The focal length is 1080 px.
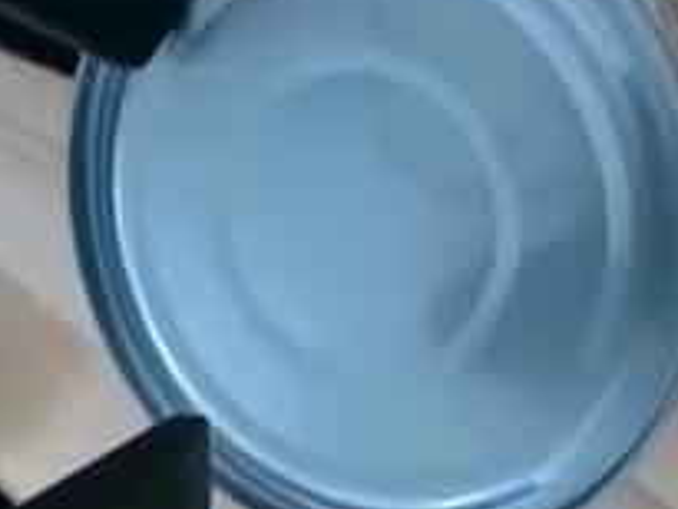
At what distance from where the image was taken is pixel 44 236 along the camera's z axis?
20.5 cm

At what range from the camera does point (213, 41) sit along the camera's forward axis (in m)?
0.133

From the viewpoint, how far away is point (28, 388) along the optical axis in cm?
21.9

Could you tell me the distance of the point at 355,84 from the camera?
127mm

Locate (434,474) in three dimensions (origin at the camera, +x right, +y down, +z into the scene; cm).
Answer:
(1.2, 2.8, 13.4)

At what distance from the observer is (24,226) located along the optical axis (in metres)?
0.207

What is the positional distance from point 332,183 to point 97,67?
0.034m

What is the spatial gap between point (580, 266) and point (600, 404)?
0.055 ft

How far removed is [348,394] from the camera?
137mm

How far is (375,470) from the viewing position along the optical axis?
0.450 ft

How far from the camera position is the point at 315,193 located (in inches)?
5.25

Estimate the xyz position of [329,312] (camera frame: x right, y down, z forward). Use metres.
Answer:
(-0.001, 0.007, 0.136)

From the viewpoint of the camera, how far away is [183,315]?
144 millimetres

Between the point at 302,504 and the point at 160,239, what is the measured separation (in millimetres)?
39

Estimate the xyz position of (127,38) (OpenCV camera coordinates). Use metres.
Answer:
(-0.024, -0.025, 0.128)
